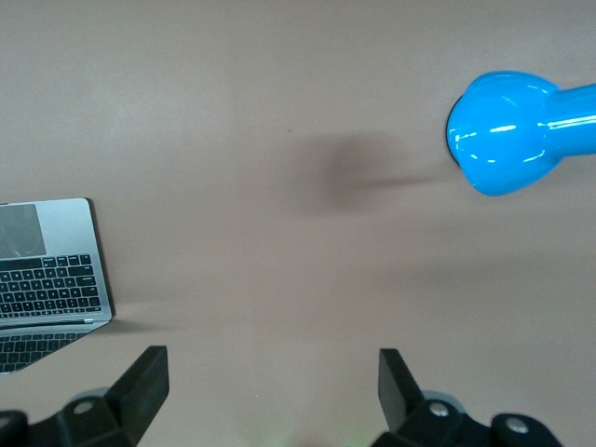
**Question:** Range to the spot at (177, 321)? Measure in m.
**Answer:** 0.616 metres.

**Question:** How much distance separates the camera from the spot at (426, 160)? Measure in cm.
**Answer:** 56.1 centimetres.

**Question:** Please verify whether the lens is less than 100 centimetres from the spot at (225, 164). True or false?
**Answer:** True.

